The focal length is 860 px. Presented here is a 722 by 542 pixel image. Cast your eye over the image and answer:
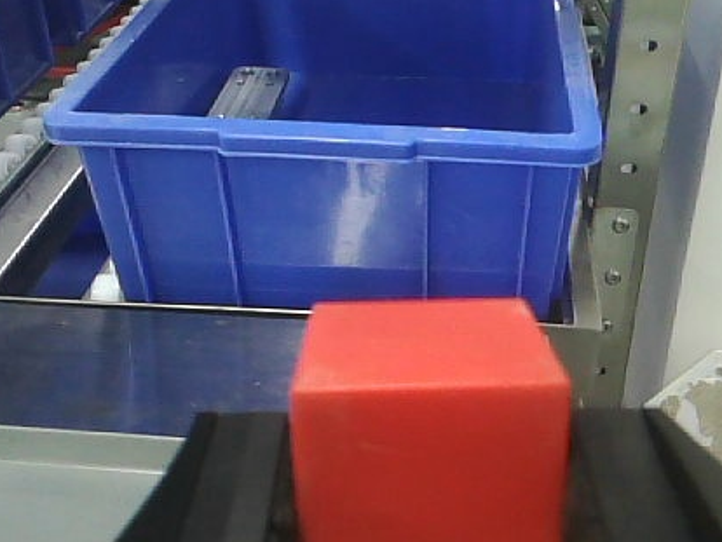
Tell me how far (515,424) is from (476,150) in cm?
42.7

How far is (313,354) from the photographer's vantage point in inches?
4.15

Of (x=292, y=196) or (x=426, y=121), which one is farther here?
(x=426, y=121)

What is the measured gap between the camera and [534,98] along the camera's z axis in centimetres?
86.3

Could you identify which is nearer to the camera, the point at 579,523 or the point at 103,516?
the point at 579,523

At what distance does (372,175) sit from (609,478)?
0.457m

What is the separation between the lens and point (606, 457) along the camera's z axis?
0.324 ft

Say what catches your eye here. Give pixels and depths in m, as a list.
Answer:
- red block (431, 455): 0.101 m
- shelf (639, 108): 0.647 m
- blue bin (332, 143): 0.519 m

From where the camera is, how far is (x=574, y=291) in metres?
0.619

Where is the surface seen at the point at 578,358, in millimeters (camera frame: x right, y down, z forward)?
(151, 61, 596)

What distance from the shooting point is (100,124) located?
544mm

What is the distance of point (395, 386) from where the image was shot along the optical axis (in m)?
0.097

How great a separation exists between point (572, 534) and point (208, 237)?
51.4 cm

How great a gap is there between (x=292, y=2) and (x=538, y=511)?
34.99 inches

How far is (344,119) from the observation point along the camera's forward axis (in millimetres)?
897

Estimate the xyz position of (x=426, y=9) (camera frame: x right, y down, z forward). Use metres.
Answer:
(0.070, -0.280, 0.911)

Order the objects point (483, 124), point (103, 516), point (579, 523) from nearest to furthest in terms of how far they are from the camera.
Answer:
point (579, 523) → point (103, 516) → point (483, 124)

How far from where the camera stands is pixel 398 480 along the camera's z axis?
0.103 m
